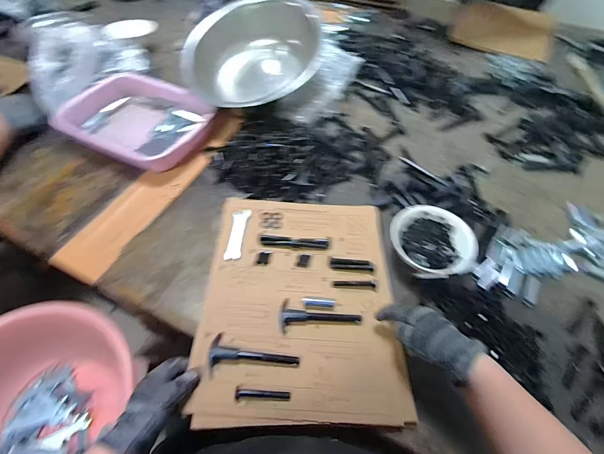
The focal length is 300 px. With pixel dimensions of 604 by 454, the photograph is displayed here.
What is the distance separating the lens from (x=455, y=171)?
0.71 m

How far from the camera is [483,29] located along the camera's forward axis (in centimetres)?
116.7

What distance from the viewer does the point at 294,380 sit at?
1.385ft

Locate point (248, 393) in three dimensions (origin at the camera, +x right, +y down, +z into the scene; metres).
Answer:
(-0.073, 0.228, 0.405)

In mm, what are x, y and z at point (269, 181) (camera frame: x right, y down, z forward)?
(-69, -93, 636)

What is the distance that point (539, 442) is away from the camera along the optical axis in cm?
30.1

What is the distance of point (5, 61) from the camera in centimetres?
95.9

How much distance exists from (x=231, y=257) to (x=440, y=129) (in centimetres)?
63.4

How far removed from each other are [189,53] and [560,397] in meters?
0.99

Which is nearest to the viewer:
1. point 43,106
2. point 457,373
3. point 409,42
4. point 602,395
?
point 457,373

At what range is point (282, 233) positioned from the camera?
0.57m

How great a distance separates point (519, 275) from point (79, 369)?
899 millimetres

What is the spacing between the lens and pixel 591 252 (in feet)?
1.93

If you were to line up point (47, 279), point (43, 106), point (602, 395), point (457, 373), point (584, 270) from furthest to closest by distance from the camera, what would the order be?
1. point (47, 279)
2. point (43, 106)
3. point (584, 270)
4. point (602, 395)
5. point (457, 373)

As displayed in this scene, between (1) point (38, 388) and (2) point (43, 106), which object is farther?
(2) point (43, 106)

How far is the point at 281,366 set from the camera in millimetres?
432

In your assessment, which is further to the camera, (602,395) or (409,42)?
(409,42)

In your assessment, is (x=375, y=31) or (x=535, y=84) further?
(x=375, y=31)

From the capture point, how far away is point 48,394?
59.5 cm

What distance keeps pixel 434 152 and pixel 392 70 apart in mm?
341

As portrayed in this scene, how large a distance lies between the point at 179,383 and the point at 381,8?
1.45m

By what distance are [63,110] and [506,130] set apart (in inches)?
42.74

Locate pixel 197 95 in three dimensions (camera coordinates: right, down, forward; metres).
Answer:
(-0.273, -0.338, 0.793)
